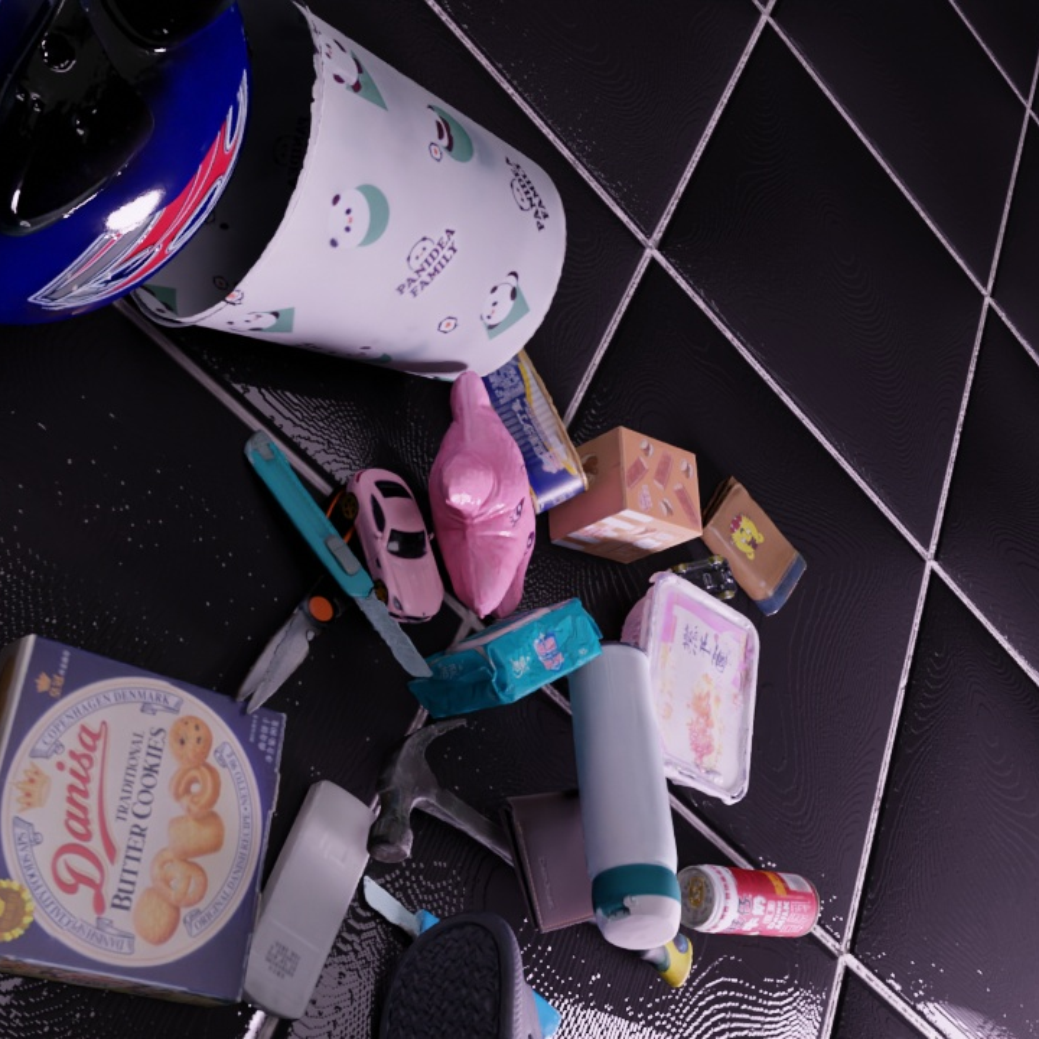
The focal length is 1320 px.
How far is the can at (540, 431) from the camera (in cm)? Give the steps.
Opposite edges: (505, 363), (565, 502)
Physical size across the line of sight ≈ 12.4 cm
Apparent size = √((565 − 505)² + (502 − 363)²) = 151 px
Depth = focal length × physical size ÷ apparent size = 1320 × 12.4 ÷ 151 = 108.4 cm
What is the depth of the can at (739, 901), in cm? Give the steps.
Opposite edges: (681, 897), (819, 904)
Physical size across the line of sight ≈ 11.6 cm
Apparent size = √((819 − 681)² + (904 − 897)²) = 138 px
Depth = focal length × physical size ÷ apparent size = 1320 × 11.6 ÷ 138 = 111.0 cm
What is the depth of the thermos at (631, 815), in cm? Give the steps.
Opposite edges: (606, 644), (645, 951)
Physical size across the line of sight ≈ 22.9 cm
Apparent size = √((645 − 606)² + (951 − 644)²) = 309 px
Depth = focal length × physical size ÷ apparent size = 1320 × 22.9 ÷ 309 = 97.8 cm
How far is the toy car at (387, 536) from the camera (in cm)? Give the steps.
Opposite edges: (367, 469), (426, 621)
Physical size across the line of sight ≈ 11.8 cm
Apparent size = √((426 − 367)² + (621 − 469)²) = 163 px
Depth = focal length × physical size ÷ apparent size = 1320 × 11.8 ÷ 163 = 95.6 cm
